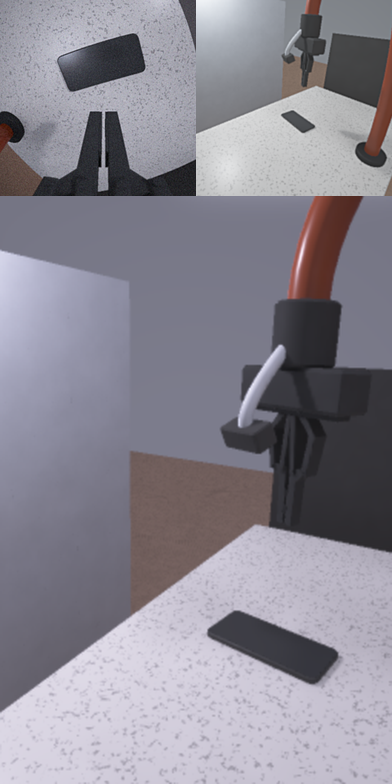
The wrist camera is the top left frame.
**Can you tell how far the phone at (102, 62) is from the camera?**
Close to 23.4 centimetres.

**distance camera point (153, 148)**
Depth: 32.6 centimetres.

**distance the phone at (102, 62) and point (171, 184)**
Approximately 51.4 centimetres.

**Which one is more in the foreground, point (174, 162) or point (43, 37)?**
Point (43, 37) is closest.

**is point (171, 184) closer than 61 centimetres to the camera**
Yes

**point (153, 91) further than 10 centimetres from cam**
Yes

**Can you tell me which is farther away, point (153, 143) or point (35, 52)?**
Point (153, 143), by depth.

